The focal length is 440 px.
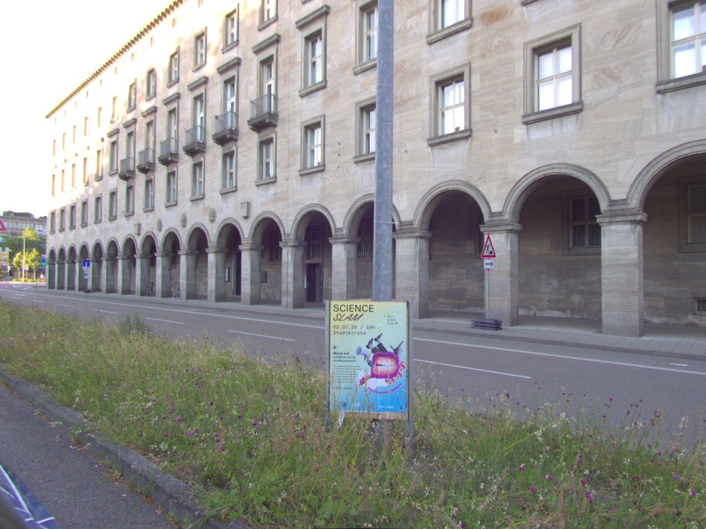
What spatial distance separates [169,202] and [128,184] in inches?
291

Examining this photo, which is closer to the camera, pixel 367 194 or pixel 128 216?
pixel 367 194

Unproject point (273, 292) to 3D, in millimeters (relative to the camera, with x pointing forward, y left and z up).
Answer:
(28294, 5069, -1763)

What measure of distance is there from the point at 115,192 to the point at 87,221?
23.9 ft

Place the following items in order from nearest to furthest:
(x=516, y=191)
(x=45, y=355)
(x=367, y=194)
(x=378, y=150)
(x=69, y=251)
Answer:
(x=378, y=150) → (x=45, y=355) → (x=516, y=191) → (x=367, y=194) → (x=69, y=251)

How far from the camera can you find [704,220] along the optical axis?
13.9 metres

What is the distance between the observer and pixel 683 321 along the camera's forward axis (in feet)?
45.7

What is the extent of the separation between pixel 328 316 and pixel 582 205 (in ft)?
35.0

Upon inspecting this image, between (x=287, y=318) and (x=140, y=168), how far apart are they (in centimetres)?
2126

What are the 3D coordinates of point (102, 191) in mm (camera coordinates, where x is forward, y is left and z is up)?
(39992, 22627, 6434)

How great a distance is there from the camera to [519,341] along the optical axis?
40.1 feet

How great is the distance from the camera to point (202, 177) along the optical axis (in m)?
28.4

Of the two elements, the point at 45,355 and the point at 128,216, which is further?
the point at 128,216

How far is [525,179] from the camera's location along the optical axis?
14.0 metres

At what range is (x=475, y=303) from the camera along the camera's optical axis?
61.9 feet

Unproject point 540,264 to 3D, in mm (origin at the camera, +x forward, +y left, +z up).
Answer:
(17049, -7291, -11)

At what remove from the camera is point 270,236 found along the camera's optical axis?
28714 millimetres

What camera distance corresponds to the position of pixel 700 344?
35.1 ft

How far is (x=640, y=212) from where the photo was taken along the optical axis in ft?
38.7

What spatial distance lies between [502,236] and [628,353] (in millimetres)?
5388

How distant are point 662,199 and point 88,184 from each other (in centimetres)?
4570

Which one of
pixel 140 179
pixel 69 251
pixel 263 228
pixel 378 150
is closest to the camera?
pixel 378 150

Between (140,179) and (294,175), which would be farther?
(140,179)
